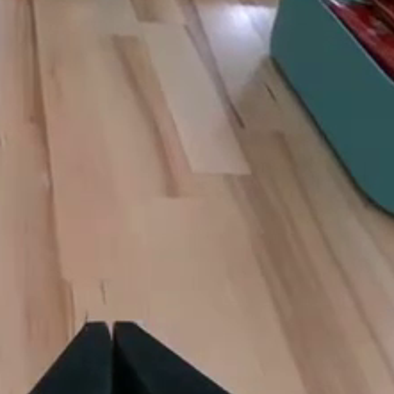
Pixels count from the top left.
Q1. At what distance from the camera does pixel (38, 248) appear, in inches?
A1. 11.8in

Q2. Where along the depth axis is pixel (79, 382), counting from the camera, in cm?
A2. 7.6cm

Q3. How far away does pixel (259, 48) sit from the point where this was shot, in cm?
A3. 54.6cm

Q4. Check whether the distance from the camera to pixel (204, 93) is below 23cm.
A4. no

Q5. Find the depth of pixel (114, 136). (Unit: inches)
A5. 15.4in

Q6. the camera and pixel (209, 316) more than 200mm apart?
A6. yes

